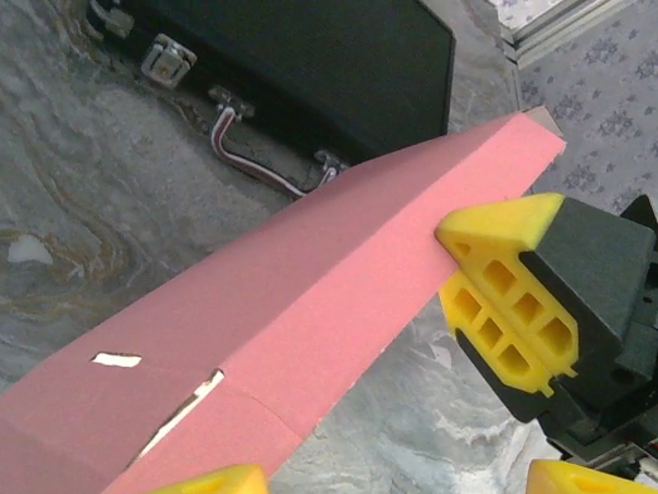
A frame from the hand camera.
Prompt: Report the depth value at the black case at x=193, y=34. Answer in cm. A rough figure will do. Say it as you would aloud.
Response: Thirty-two centimetres.

Prompt: what sideways move puts the gripper in line with the black case in cm? A rough figure will do. Say it as you would aloud.
Response: Thirteen centimetres left.

Prompt: Homework: in the wrist camera image, how far above or below the gripper axis is the black case in cm? A rough figure will do. Say it as you would aloud.
Response: Nine centimetres up.

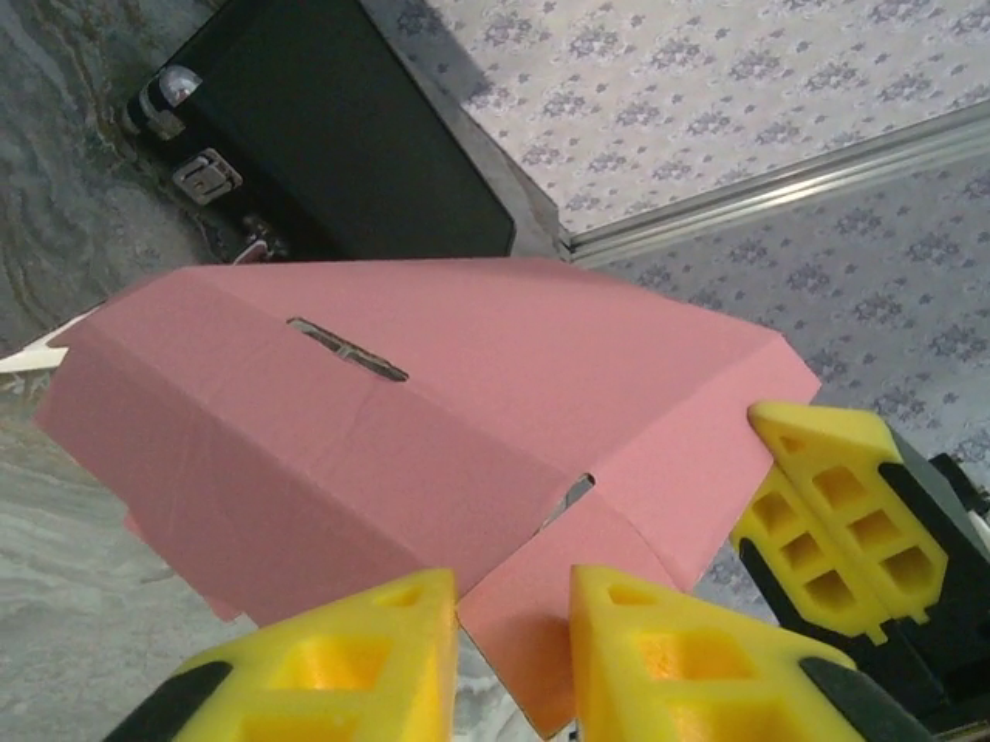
Prompt: Report the depth value at the black case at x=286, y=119. Answer in cm. A rough figure will do. Say it as you would aloud.
Response: Thirty-eight centimetres.

Prompt: what sideways move puts the gripper in line with the black case in cm? A rough figure will do. Say it as you would aloud.
Response: Fourteen centimetres left.

Prompt: Homework: in the wrist camera image, how far above or below the gripper axis is the black case in cm? A rough figure will do. Say it as you would aloud.
Response: Five centimetres up.

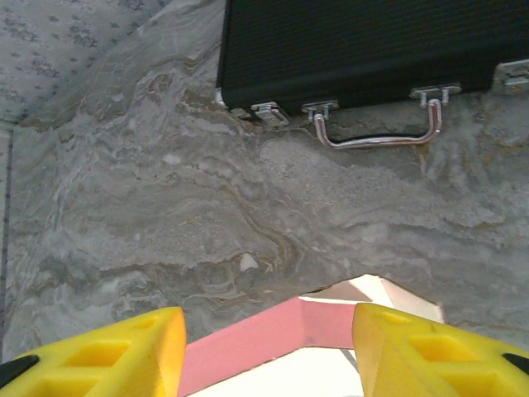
Prompt: Report the depth value at the black case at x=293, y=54. Answer in cm. A rough figure will do. Say it as you would aloud.
Response: Twenty-eight centimetres.

Prompt: Homework: in the wrist camera image, how far above or below the gripper axis is the black case in cm? A rough figure will do. Say it as you would aloud.
Response: Seven centimetres up.

